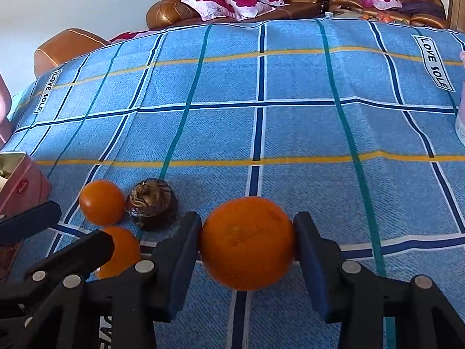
the larger orange seen at [248, 236], width
=> 42 mm.
Where along the depth axis is the larger orange seen at [248, 236], counting from the camera?
=> 100 mm.
